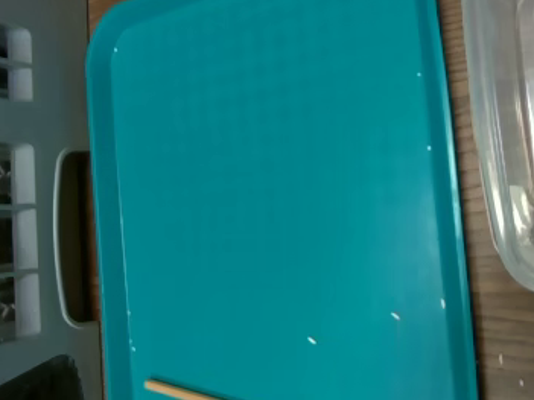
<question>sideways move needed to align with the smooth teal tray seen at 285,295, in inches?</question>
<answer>0.9 in left</answer>
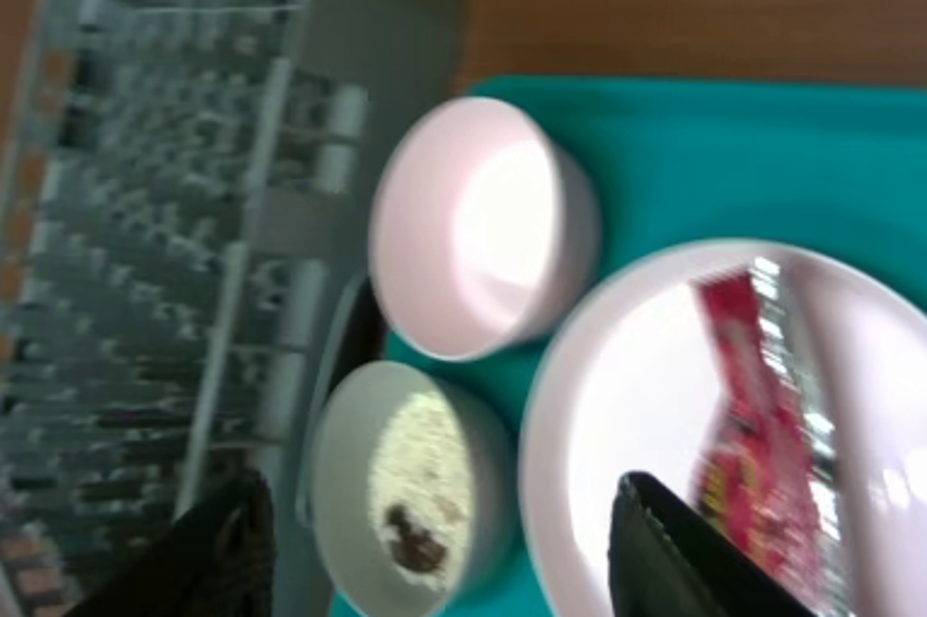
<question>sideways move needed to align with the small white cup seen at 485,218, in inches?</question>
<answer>0.9 in right</answer>
